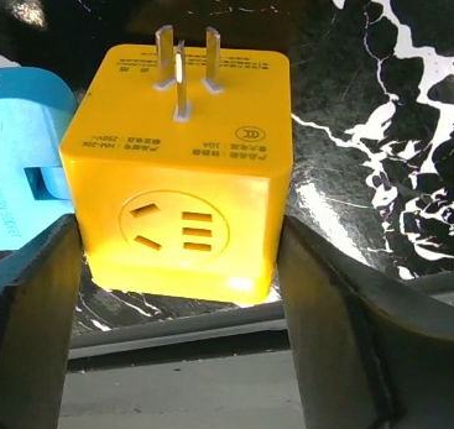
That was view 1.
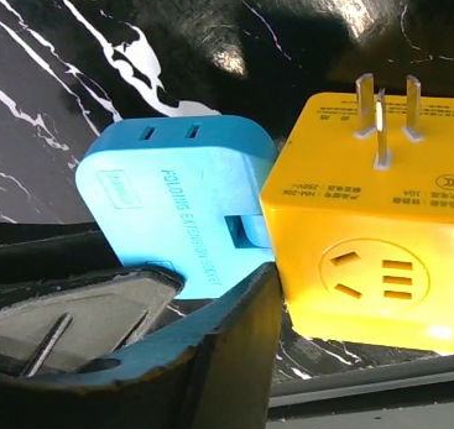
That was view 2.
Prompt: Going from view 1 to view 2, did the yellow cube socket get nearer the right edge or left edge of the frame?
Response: Right edge.

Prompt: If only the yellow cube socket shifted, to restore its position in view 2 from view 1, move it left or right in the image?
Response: Right.

